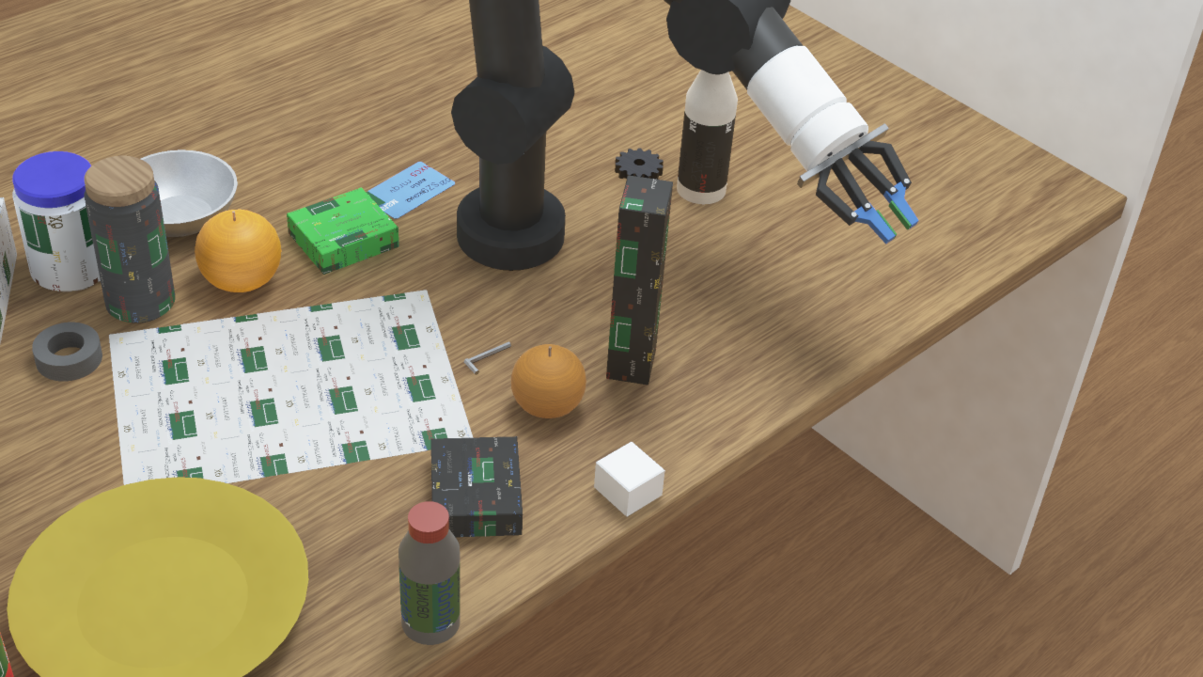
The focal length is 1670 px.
How far is the card at <409, 189> located from the hex key at <484, 355>? (in metres) -> 0.27 m
Given point <130, 626> and the card at <409, 189>, return the one closer to the camera. -> Point <130, 626>
Work out how far the hex key at <484, 355> is from the camera's viewpoint. (in metres) -> 1.54 m
From where this photo was taken, how far away is point <545, 232>? (in metres) -> 1.63 m
Taking 0.7 m as the threshold, is the box at <342, 230> beyond it from the camera? True or false? -> True
Estimate, in the real 3D scene, the distance from the jar at <55, 221> to point <433, 558>. (in metres) -> 0.54 m
